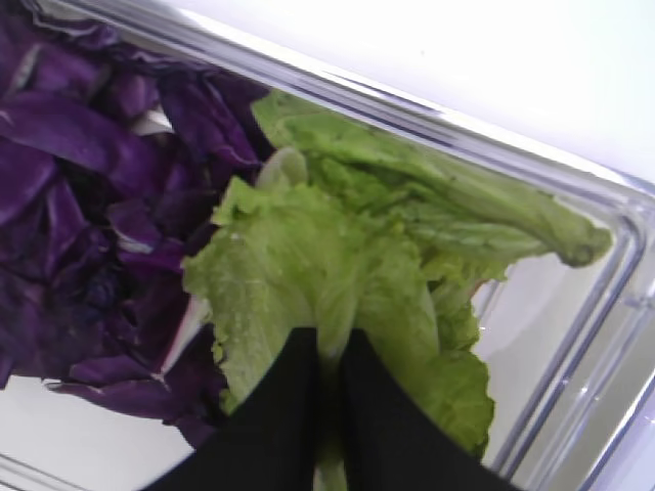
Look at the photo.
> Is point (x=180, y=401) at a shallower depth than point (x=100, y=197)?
No.
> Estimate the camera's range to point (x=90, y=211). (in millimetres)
140 millimetres.
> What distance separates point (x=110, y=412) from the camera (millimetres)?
195 millimetres.
